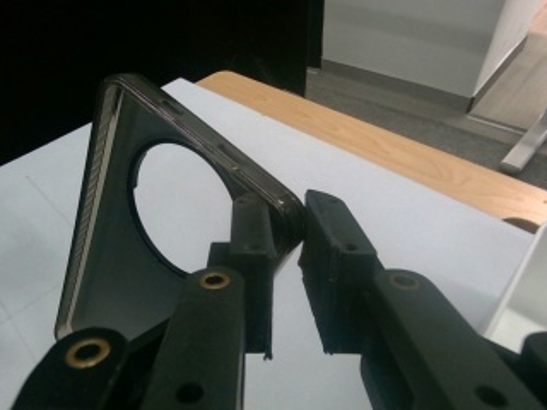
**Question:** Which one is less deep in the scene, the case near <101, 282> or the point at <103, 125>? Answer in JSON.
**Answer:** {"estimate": "point at <103, 125>"}

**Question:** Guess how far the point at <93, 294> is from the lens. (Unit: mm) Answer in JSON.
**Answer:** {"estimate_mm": 168}

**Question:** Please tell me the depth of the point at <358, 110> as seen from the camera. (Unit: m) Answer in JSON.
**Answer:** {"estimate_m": 1.748}

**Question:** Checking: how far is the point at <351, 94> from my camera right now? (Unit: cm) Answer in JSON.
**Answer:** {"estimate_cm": 184.5}

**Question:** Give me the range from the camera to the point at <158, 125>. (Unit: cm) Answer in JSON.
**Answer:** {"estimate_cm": 10.9}

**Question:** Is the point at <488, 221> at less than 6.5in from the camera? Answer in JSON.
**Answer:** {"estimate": false}

